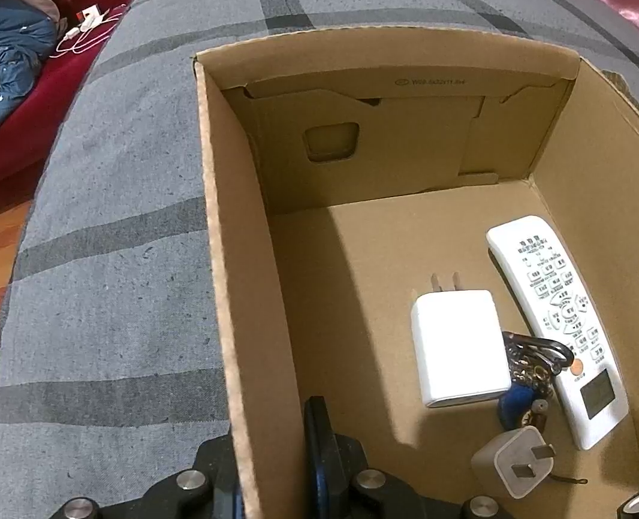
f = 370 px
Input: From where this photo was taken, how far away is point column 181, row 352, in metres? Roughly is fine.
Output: 0.18 m or so.
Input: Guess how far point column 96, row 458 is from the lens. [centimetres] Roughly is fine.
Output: Looks like 15 cm.
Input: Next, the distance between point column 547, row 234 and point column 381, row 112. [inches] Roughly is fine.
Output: That's roughly 5 in.
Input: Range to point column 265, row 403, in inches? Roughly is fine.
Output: It's 3 in away.
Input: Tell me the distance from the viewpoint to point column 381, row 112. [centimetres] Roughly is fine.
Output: Depth: 18 cm.
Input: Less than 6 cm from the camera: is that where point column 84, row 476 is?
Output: no
